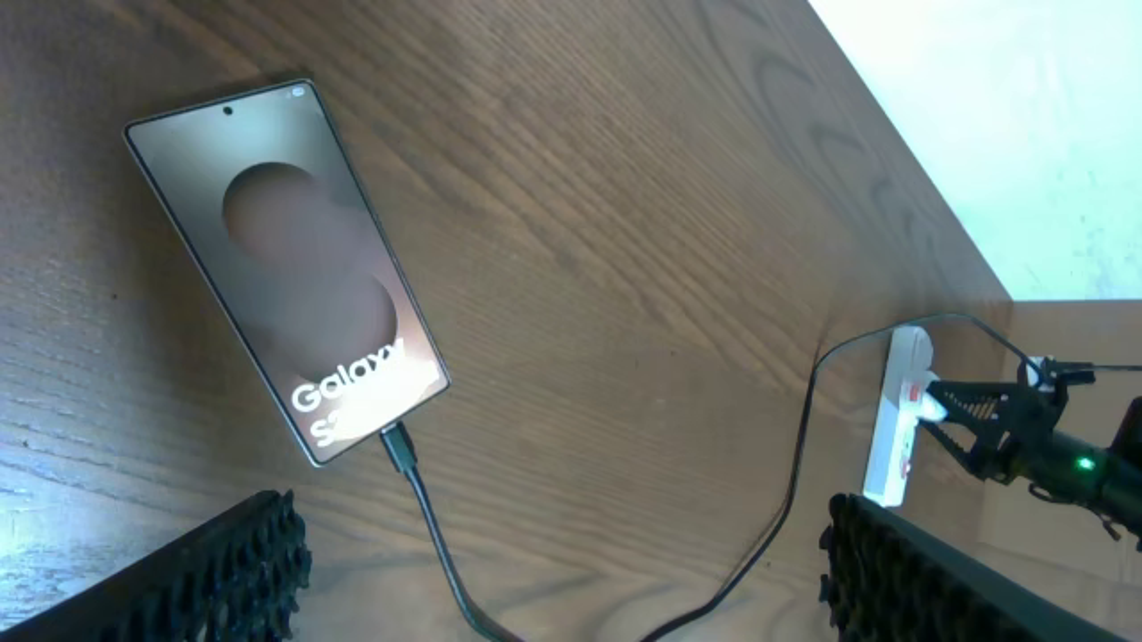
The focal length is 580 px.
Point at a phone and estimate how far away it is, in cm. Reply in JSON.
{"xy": [239, 157], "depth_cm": 24.1}
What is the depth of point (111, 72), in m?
0.219
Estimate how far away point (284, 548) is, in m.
0.096
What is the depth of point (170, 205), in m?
0.227
